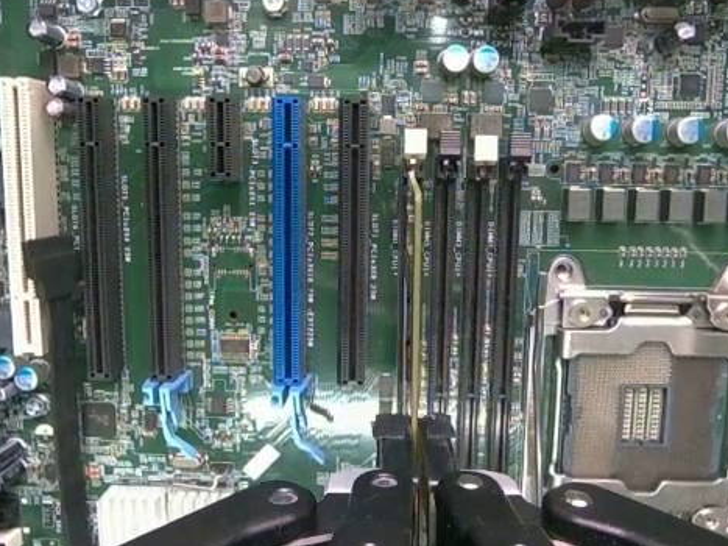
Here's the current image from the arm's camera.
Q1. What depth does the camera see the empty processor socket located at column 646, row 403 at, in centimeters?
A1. 20.3

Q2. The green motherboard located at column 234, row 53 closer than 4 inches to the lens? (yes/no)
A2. no

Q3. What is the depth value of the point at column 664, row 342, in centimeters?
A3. 19.6

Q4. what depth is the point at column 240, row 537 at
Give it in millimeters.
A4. 91

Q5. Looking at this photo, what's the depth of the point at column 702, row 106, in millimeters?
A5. 189

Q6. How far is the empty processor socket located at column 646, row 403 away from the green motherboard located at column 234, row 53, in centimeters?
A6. 17.6

